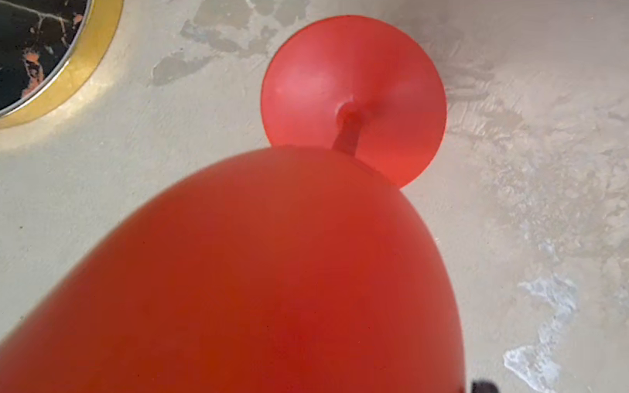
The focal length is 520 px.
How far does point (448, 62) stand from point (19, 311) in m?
0.264

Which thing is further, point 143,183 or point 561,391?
point 143,183

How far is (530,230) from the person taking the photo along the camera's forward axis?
0.264m

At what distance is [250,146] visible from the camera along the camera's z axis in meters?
0.303

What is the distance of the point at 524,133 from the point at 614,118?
0.049 m

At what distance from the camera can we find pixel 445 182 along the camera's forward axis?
0.275m

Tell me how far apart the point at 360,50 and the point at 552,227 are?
0.470ft

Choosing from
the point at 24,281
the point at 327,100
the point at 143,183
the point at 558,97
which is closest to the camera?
the point at 327,100

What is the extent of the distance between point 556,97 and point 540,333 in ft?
0.389

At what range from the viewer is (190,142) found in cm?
31.2

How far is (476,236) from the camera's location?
27.3 centimetres

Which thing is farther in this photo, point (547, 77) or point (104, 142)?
point (104, 142)

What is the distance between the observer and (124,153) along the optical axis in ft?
1.061

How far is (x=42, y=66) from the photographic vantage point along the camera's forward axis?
1.011 feet

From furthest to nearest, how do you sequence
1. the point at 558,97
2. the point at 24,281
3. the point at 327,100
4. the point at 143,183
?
the point at 24,281 → the point at 143,183 → the point at 558,97 → the point at 327,100

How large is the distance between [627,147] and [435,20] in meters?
0.122

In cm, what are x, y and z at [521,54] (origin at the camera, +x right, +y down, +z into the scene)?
(10.9, -7.0, 25.6)

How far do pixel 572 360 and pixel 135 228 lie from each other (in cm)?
24.9

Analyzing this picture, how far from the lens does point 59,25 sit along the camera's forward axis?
0.304 m

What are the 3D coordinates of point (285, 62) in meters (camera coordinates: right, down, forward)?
(-0.009, -0.048, 0.204)

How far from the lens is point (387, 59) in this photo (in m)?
0.194

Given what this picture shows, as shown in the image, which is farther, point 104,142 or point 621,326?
point 104,142

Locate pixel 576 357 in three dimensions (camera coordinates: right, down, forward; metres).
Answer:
(0.138, 0.082, 0.264)
